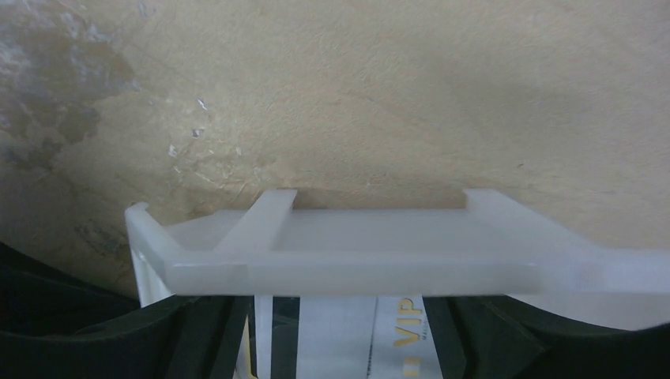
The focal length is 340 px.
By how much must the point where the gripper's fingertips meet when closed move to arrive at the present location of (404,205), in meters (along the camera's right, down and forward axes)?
(0.032, -0.021, 0.016)

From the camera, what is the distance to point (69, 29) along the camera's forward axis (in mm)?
142

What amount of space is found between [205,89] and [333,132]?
0.193 feet

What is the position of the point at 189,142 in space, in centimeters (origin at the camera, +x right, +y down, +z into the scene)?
(-6.9, -2.3, 15.5)

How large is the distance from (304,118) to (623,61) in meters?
0.14

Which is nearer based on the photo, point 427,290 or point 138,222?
point 427,290

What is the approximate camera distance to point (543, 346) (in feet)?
0.20

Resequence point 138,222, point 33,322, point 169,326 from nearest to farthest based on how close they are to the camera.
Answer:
point 169,326 < point 138,222 < point 33,322

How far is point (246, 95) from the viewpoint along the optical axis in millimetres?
150

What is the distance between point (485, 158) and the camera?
0.521 ft

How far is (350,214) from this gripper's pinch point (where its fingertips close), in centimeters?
2.0

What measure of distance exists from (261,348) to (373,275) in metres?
0.11

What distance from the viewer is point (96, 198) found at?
0.16 meters

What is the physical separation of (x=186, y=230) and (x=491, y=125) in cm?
13.6

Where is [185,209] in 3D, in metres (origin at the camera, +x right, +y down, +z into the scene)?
(-0.074, 0.007, 0.162)

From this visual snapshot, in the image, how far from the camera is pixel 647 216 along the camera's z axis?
0.17 metres

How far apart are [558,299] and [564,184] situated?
60mm

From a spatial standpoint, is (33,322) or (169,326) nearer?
(169,326)

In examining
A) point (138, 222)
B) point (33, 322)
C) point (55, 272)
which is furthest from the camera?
point (55, 272)

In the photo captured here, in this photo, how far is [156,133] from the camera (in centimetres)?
15.4

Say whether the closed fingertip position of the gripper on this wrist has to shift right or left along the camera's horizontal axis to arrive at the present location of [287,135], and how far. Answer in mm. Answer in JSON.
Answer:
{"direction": "left", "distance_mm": 22}

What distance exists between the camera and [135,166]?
0.515 feet

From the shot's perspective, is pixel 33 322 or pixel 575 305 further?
pixel 575 305

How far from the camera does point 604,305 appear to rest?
177 millimetres

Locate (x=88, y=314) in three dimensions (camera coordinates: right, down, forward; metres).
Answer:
(-0.114, 0.054, 0.153)

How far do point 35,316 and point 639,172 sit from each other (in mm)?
278

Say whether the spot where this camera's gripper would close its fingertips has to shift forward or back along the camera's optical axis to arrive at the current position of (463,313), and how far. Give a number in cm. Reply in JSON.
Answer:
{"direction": "back", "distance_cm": 4.5}
